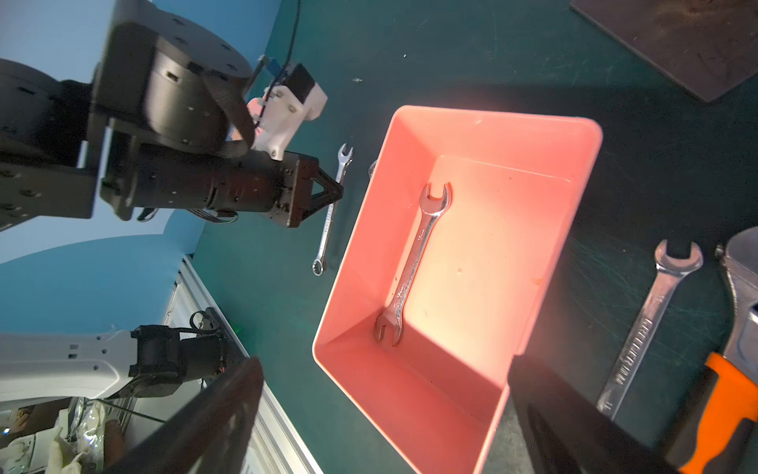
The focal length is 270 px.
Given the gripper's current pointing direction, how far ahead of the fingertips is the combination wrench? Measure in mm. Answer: About 75 mm
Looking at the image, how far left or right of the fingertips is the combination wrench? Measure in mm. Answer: 185 mm right
